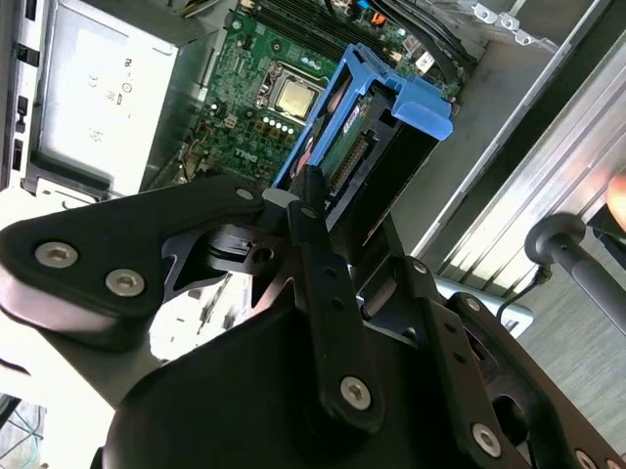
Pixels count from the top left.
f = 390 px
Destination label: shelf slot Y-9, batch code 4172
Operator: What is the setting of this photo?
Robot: It is the inside of an open metal computer case.
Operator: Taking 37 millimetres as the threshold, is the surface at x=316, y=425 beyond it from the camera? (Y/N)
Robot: Y.
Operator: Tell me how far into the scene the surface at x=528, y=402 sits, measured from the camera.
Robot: Approx. 94 millimetres.
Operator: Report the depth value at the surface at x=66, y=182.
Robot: Approx. 297 millimetres.
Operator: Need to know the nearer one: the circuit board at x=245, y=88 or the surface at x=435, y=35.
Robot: The surface at x=435, y=35.
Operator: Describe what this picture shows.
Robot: A black robotic gripper reaches into an open computer case, with its fingers at a blue bracket holding a drive-like part above a green circuit board.
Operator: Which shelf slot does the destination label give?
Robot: The label gives shelf slot Y-9.
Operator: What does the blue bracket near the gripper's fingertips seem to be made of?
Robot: Blue plastic
